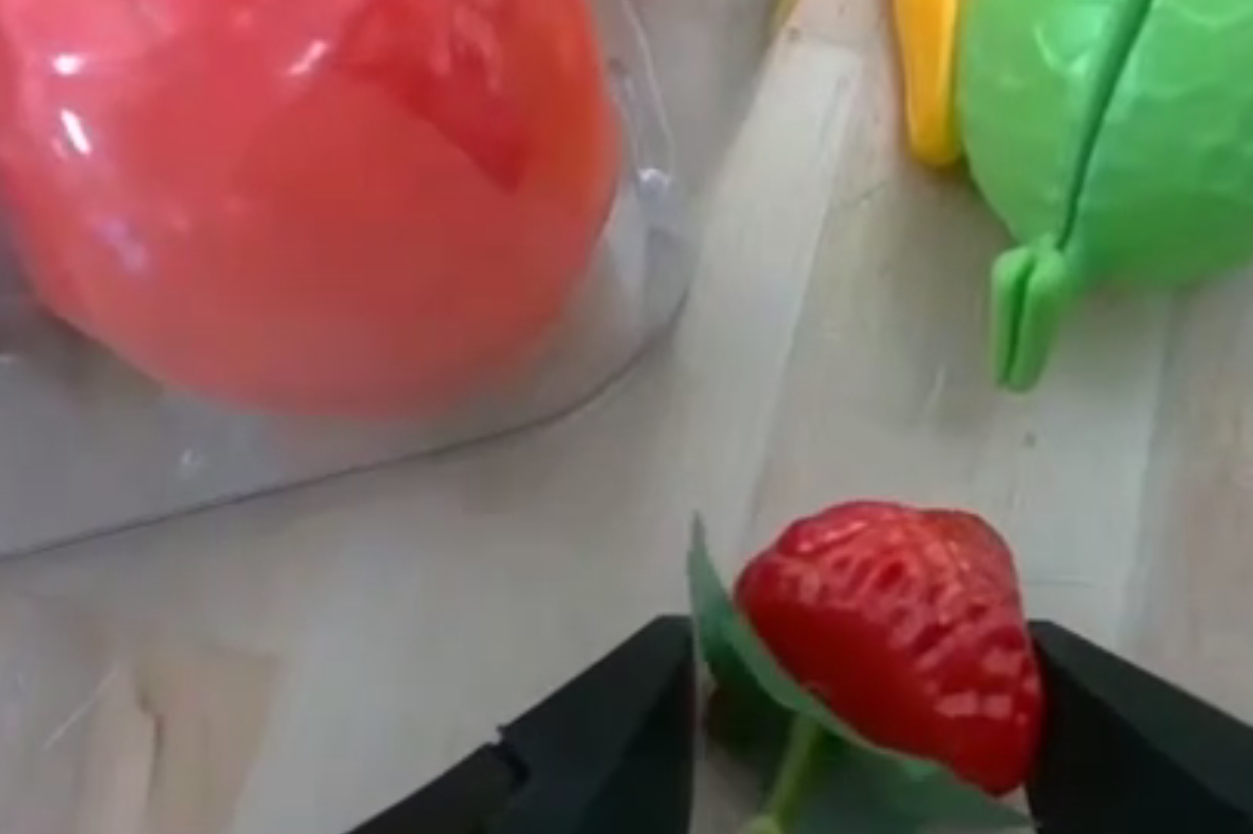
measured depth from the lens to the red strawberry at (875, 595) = 3.8 inches
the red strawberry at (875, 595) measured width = 1.2 inches
